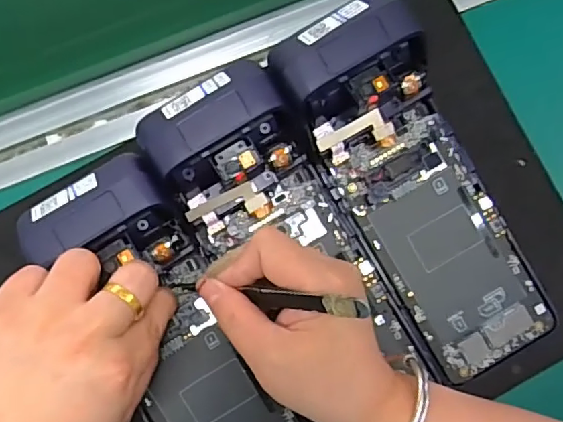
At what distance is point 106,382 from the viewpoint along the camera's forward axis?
0.736ft

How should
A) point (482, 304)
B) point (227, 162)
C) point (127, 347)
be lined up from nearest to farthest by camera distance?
1. point (127, 347)
2. point (227, 162)
3. point (482, 304)

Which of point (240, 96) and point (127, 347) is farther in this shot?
point (240, 96)

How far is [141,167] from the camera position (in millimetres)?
294

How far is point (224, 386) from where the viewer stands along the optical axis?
0.307m

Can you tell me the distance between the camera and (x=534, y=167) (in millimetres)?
346

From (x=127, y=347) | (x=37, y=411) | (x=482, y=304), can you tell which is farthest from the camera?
(x=482, y=304)

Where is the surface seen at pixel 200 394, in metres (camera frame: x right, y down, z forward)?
(-0.048, 0.110, 0.305)

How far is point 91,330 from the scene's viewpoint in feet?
0.755

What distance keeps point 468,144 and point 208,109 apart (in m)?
0.161

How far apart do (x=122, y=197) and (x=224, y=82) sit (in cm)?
8.2

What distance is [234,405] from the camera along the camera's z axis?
30.6 centimetres

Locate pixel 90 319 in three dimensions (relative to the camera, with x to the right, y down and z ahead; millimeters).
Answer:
(-86, 49, 232)

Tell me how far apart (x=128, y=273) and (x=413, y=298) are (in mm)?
170

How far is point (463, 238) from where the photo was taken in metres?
0.327

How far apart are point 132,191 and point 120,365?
0.097 metres

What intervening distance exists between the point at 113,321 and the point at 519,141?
26.7 centimetres

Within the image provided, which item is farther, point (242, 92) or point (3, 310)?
point (242, 92)

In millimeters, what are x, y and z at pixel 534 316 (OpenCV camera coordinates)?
(153, 65, 324)

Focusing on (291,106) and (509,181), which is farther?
(509,181)

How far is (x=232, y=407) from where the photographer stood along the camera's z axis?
305mm

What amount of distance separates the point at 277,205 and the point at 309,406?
122 mm

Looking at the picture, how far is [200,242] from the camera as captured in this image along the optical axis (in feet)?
1.043
